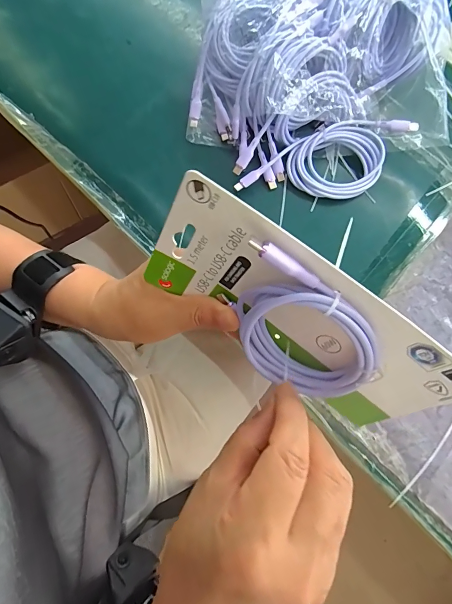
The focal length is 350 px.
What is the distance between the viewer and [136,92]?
0.367 meters

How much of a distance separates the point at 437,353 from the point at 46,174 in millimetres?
837

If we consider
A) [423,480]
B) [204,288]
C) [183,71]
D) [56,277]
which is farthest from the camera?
[183,71]

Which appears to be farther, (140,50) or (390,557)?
(390,557)

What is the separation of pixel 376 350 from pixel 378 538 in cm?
109.5

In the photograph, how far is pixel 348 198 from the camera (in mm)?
351

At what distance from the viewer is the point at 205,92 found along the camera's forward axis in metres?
0.329

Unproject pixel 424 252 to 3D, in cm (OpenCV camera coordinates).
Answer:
(20.0, -5.3, 35.0)

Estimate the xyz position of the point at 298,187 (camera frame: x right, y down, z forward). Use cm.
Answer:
(7.5, -12.3, 35.1)

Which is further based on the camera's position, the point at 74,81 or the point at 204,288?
the point at 74,81

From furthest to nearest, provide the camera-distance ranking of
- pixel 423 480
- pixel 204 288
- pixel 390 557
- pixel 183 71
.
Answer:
pixel 390 557, pixel 183 71, pixel 423 480, pixel 204 288

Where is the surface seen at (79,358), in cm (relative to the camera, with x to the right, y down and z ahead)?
(-15.3, 5.4, 37.5)

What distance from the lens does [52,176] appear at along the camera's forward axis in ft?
2.509

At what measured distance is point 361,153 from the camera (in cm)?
34.5

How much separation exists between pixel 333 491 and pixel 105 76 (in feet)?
1.454

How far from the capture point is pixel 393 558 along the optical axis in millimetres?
1039

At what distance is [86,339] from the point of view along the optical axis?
40.1 centimetres

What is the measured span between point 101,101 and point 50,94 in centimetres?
6.4

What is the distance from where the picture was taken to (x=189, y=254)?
0.685 feet

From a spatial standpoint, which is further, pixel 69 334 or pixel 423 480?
pixel 69 334

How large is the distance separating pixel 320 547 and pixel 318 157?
32.3 centimetres

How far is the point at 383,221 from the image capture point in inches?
13.98

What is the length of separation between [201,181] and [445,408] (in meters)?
0.314
